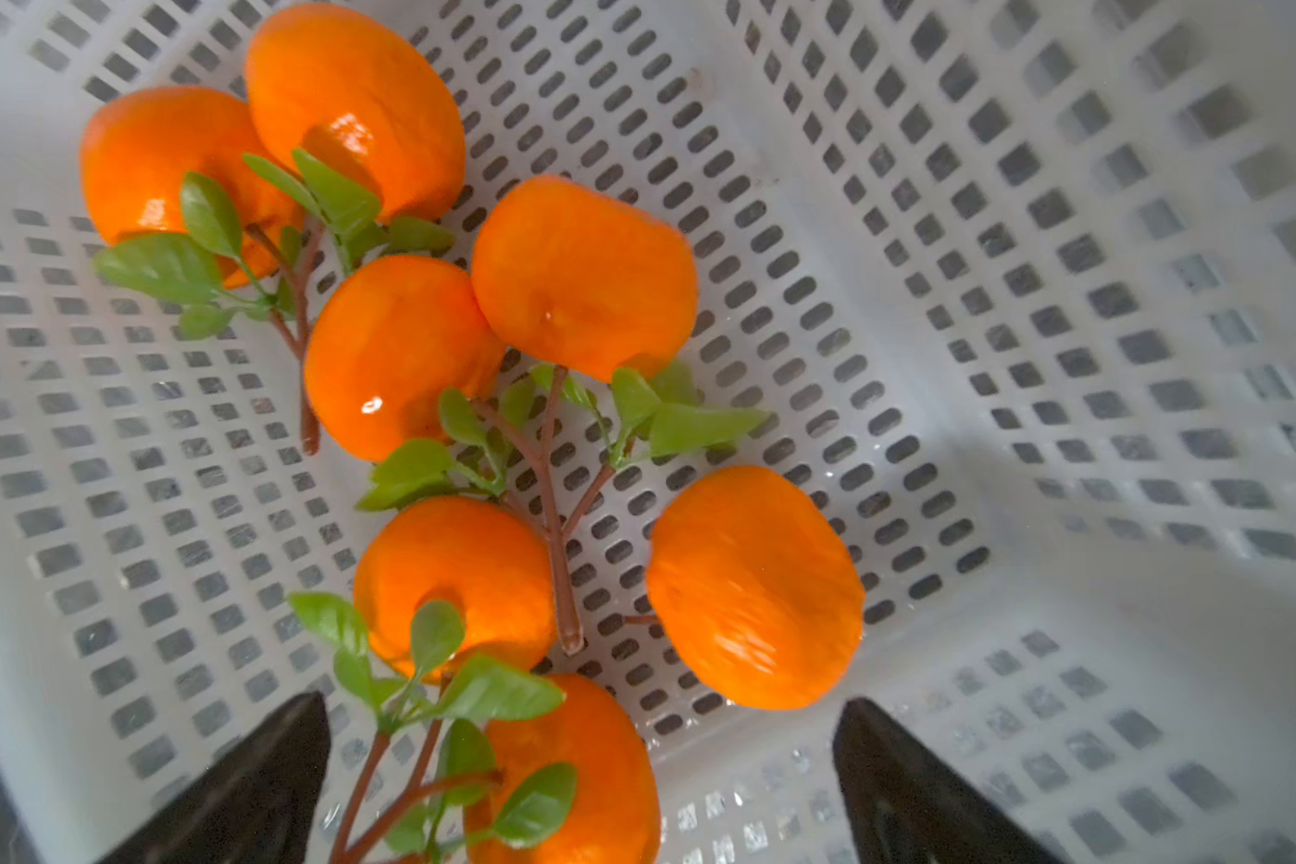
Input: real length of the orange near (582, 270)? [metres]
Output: 0.060m
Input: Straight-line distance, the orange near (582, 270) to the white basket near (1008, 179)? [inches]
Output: 3.6in
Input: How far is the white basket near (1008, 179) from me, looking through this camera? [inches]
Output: 4.3in
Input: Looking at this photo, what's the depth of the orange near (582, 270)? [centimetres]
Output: 12.6cm
